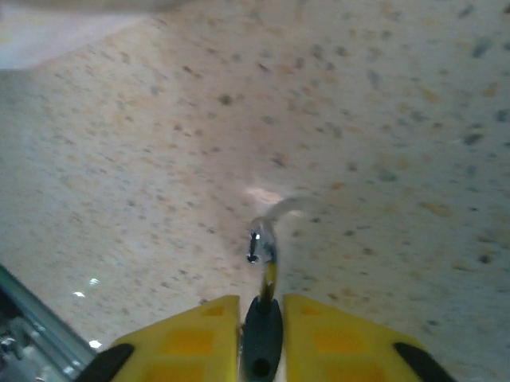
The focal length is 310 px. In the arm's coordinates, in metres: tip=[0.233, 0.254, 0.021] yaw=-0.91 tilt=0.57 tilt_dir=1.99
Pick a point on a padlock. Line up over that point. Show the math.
Padlock: pixel (262, 328)
Going straight down, the gripper lands at: (260, 309)
Offset right in the picture: about 0.001 m
Offset up in the picture: about -0.005 m
Picture right, in the arm's axes = (cos(yaw), sin(yaw)) = (cos(-0.91), sin(-0.91)) = (0.614, -0.790)
Picture up, in the arm's axes = (-sin(yaw), cos(yaw)) = (0.790, 0.614)
Move = offset right * picture right + offset up * picture up = 0.001 * (0.614, -0.790) + (-0.005) * (0.790, 0.614) = (-0.003, -0.004) m
Goal = tip + move = (0.233, 0.254) + (-0.003, -0.004) = (0.230, 0.250) m
Length of the move = sqrt((-0.003)^2 + (-0.004)^2) = 0.005 m
Lined up to begin with (within 0.02 m)? 0.005 < 0.02, so yes
